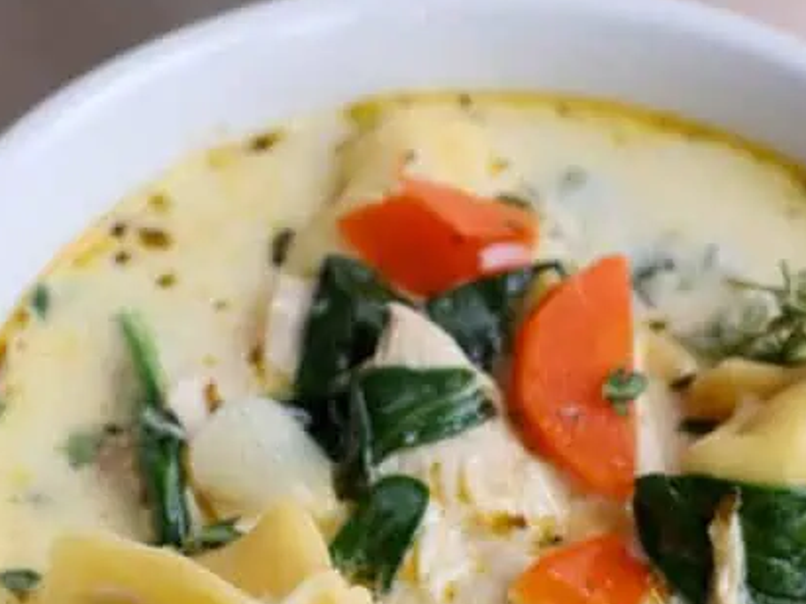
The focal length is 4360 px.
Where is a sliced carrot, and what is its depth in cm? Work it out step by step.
Location: (581, 377)
Endpoints: (581, 271), (581, 483)
Apparent span = 483 - 271 = 212 px
Physical span ≈ 2.0 cm
Depth = focal length * physical span / apparent span = 4360 * 2.0 / 212 = 41.1 cm
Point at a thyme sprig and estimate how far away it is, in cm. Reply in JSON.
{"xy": [805, 326], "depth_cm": 40.5}
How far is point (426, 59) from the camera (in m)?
0.425
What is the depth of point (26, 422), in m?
0.404
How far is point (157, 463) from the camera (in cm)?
39.8
